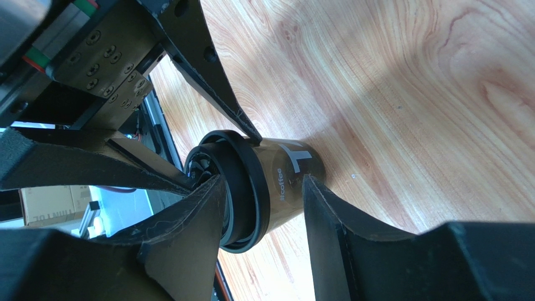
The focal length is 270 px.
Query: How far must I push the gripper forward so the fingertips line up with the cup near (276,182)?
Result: Approx. 1.3 centimetres
